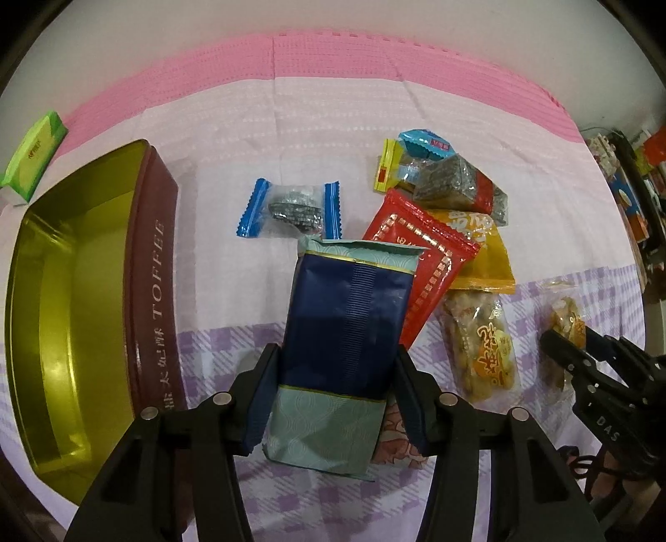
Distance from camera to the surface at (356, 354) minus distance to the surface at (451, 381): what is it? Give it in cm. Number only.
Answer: -3.4
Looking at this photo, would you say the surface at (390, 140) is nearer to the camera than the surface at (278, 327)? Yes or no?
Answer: No
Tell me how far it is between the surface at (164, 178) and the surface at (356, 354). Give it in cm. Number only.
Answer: 16.2
